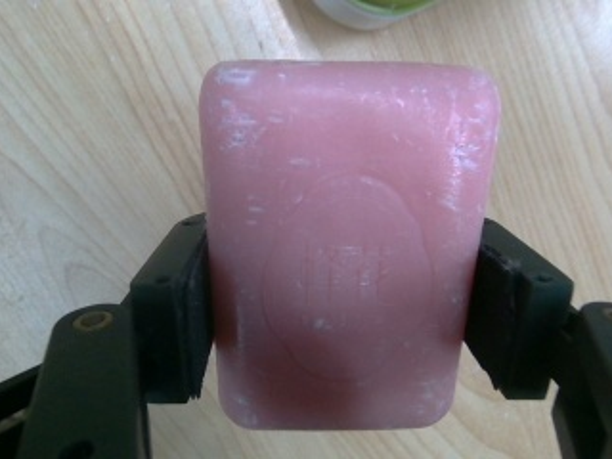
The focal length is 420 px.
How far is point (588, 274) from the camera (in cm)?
18.1
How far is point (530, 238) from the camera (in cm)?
17.2
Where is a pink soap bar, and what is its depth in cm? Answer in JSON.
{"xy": [350, 146], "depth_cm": 6.0}
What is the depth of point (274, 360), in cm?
7.3
